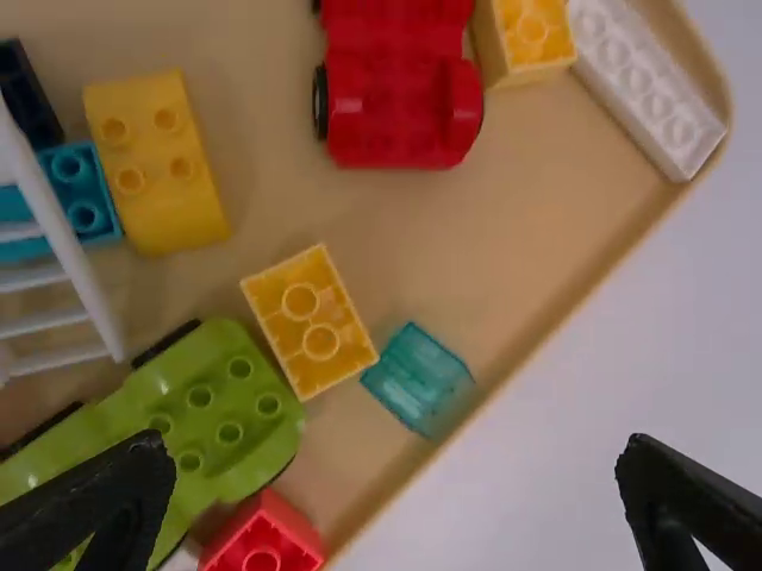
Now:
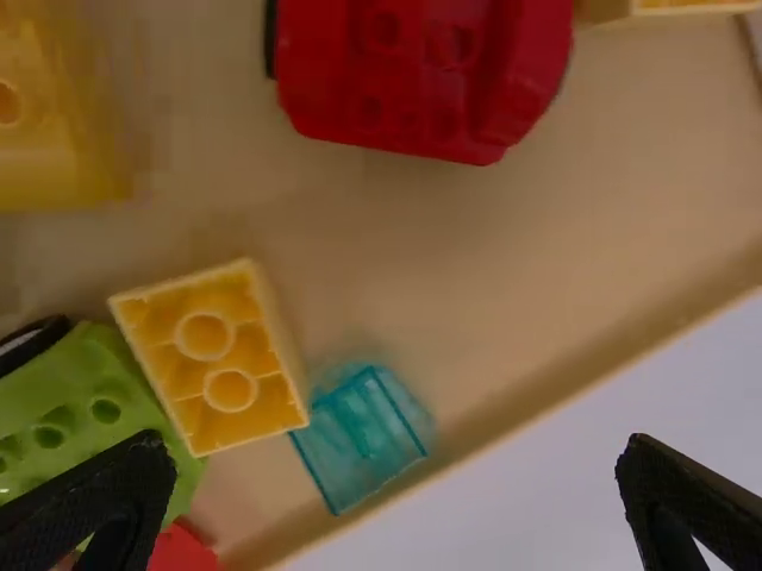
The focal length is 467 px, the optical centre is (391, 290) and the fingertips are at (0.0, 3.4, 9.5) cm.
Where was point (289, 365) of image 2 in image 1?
[359, 316]
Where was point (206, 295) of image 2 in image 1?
[299, 271]
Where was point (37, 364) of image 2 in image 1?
[187, 339]
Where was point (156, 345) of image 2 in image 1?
[270, 313]
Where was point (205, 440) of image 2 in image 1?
[308, 385]
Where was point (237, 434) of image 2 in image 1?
[330, 377]
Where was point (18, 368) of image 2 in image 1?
[177, 344]
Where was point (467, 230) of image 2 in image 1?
[452, 222]
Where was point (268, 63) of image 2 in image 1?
[321, 129]
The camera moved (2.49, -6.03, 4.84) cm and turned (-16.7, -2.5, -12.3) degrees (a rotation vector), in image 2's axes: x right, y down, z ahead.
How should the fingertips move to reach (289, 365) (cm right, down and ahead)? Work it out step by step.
In image 1: (359, 316)
Lens distortion: small
With the camera's turn undone = (359, 316) rotated by (16.7, 2.5, 12.3) degrees = (389, 173)
Parallax in y = 173 - 365 = -192 px
Pixels from centre = 173 - 290 = -117 px
Depth = (focal length * move down - pixels from centre * move ahead) / parallax = (467 * (-6.03) - (-117) * 4.84) / (-192) = (-2816.01 - (-566.28)) / (-192) = -2249.73 / (-192) = 11.7 cm
Right of the camera = (x - centre x) * depth / focal length = (289 - 391) * 11.7 / 467 = -2.6 cm
Down from the camera = (y - centre y) * depth / focal length = (365 - 290) * 11.7 / 467 = 1.9 cm
Offset = (right, down, depth) - fingertips = (-2.6, 1.9, 11.7) - (0.0, 3.4, 9.5) = (-2.6, -1.5, 2.2) cm
Between the fingers? no
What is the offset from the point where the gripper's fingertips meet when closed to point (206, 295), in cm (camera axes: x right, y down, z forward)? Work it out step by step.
In image 1: (299, 271)
Lens distortion: small
With the camera's turn undone = (299, 271) rotated by (16.7, 2.5, 12.3) degrees = (337, 112)
Parallax in y = 112 - 295 = -183 px
Pixels from centre = 112 - 290 = -178 px
Depth = (focal length * move down - pixels from centre * move ahead) / parallax = (467 * (-6.03) - (-178) * 4.84) / (-183) = (-2816.01 - (-861.52)) / (-183) = -1954.49 / (-183) = 10.7 cm
Right of the camera = (x - centre x) * depth / focal length = (206 - 391) * 10.7 / 467 = -4.2 cm
Down from the camera = (y - centre y) * depth / focal length = (295 - 290) * 10.7 / 467 = 0.1 cm
Offset = (right, down, depth) - fingertips = (-4.2, 0.1, 10.7) - (0.0, 3.4, 9.5) = (-4.2, -3.3, 1.2) cm
Between the fingers? no
